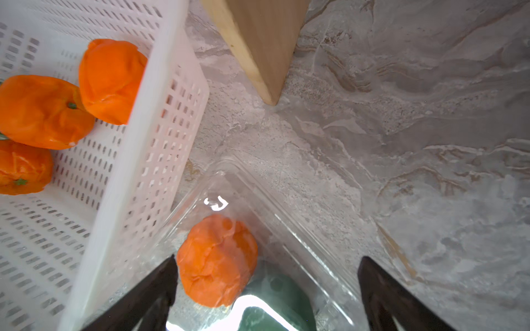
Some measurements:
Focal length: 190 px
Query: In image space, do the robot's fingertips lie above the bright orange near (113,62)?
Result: No.
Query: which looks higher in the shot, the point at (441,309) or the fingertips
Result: In the shot, the fingertips appear higher than the point at (441,309).
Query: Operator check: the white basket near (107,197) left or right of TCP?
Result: left
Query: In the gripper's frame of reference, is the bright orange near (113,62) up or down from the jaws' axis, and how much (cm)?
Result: The gripper should go 8.8cm up.
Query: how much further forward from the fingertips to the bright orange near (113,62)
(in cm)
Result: Looks like 12.7cm.
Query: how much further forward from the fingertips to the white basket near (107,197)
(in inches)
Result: 1.0in ahead.
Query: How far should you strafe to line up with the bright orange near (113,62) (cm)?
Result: Approximately 14.1cm to the left.
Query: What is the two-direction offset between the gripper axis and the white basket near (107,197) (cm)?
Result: You'd move 9.3cm to the left and 2.2cm up.
